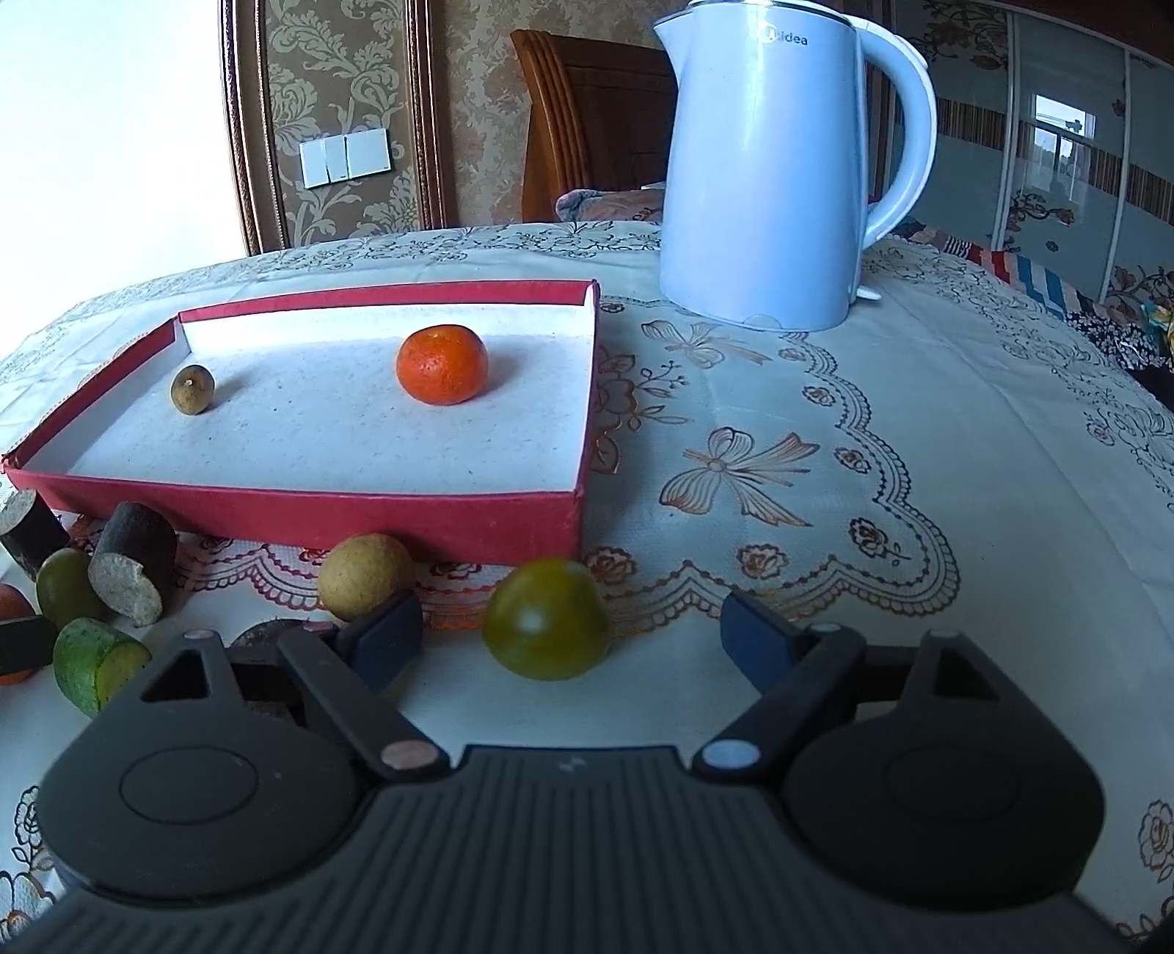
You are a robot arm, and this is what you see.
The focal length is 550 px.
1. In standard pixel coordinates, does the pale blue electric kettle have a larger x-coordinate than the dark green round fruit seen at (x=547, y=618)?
yes
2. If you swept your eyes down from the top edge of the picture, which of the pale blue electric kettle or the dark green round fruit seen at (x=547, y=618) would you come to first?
the pale blue electric kettle
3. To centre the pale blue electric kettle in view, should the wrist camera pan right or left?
right
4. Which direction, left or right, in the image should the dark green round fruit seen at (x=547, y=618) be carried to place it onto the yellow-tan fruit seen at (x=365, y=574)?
left
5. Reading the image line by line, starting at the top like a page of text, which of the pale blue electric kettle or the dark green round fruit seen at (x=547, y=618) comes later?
the dark green round fruit
